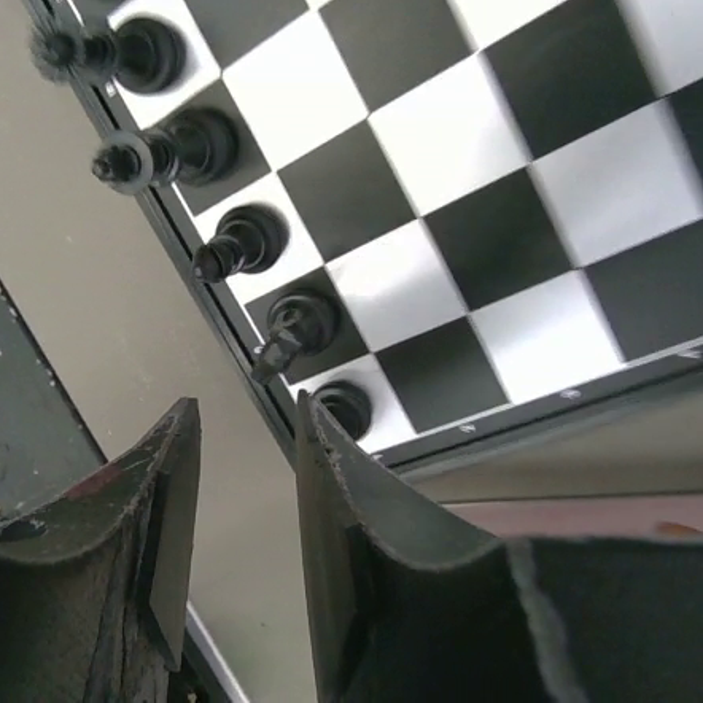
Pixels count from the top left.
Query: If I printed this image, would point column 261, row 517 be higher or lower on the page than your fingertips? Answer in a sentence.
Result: In the image, point column 261, row 517 appears lower than the fingertips.
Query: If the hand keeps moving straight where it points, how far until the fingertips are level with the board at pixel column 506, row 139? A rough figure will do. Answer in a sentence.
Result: It's 3 inches.
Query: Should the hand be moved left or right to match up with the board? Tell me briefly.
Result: Right, I think.
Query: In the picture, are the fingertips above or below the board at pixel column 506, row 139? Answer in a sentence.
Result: The fingertips appear below the board at pixel column 506, row 139 in the picture.
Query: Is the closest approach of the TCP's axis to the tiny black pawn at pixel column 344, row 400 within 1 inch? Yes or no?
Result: no
